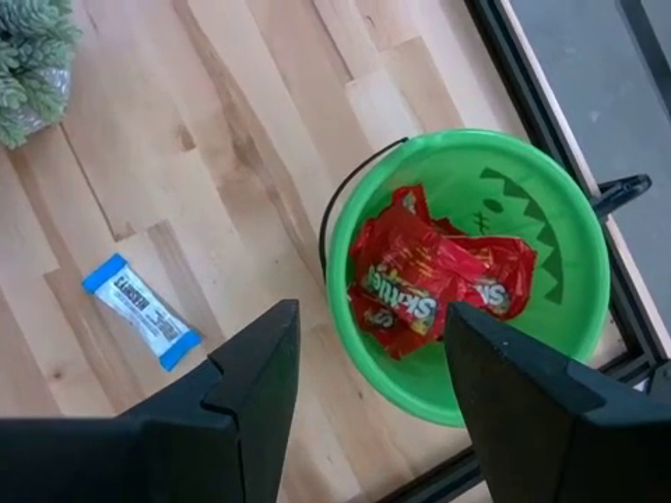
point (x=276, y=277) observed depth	37cm
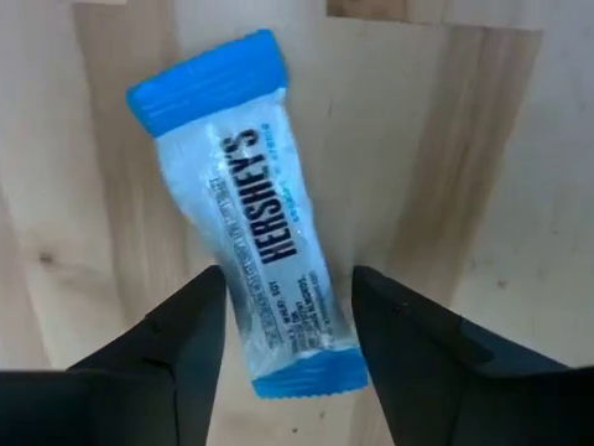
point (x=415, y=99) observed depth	9cm
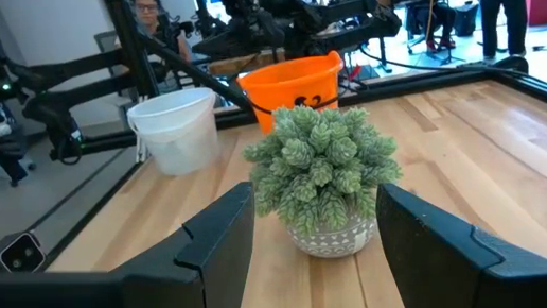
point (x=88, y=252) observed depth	46cm
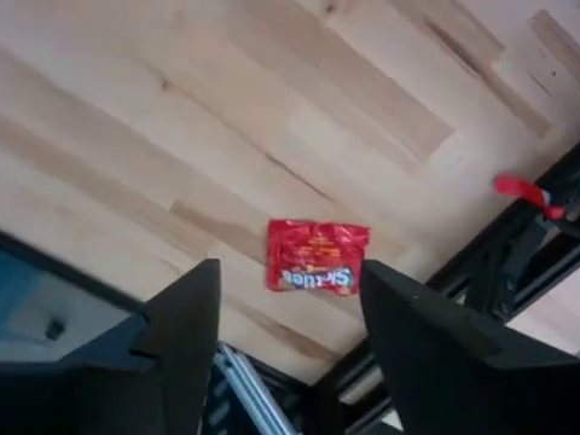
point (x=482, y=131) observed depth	29cm
